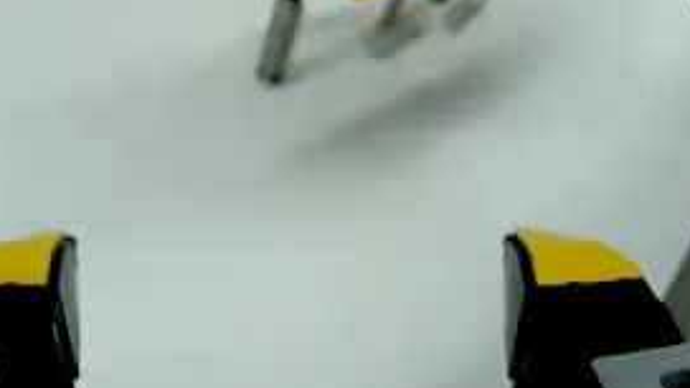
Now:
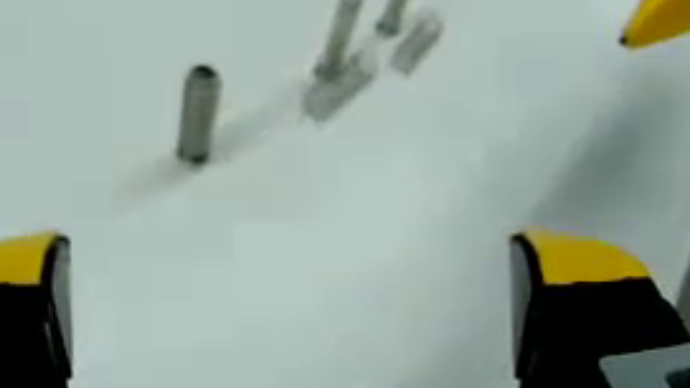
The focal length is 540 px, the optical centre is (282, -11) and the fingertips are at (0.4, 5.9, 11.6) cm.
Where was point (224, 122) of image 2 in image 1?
[300, 51]
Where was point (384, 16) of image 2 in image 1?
out of view
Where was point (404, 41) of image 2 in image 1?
[453, 7]
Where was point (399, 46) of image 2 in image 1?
[448, 11]
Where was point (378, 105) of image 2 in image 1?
[431, 56]
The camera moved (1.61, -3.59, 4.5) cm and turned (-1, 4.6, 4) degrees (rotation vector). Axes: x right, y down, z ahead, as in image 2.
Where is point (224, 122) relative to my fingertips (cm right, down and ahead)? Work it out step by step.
Same point in image 1: (300, 51)
Lens distortion: small
Corrected for the turn = (300, 51) rotated by (1, -4.6, -4) degrees = (261, 42)
Shift in y = 42 - 122 = -80 px
Pixels from centre = 42 - (-11) = 53 px
Depth = (focal length * move down - pixels from centre * move ahead) / shift = (540 * (-3.59) - 53 * 4.5) / (-80) = (-1938.6 - 238.5) / (-80) = -2177.1 / (-80) = 27.2 cm
Right of the camera ≈ -3.0 cm
Down from the camera ≈ 6.9 cm
Offset = (right, down, depth) - fingertips = (-3.0, 6.9, 27.2) - (0.4, 5.9, 11.6) = (-3.4, 1.0, 15.6) cm
Between the fingers? no
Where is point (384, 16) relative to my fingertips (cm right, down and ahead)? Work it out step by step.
Same point in image 1: out of view, so can't triangulate
Depth by eye ≈ 35.3 cm
Right of the camera = (x - centre x) * depth / focal length = (384 - 282) * 35.3 / 540 = 6.7 cm
Down from the camera = (y - centre y) * depth / focal length = (16 - (-11)) * 35.3 / 540 = 1.8 cm
Offset = (right, down, depth) - fingertips = (6.7, 1.8, 35.3) - (0.4, 5.9, 11.6) = (6.3, -4.1, 23.7) cm
Between the fingers? no
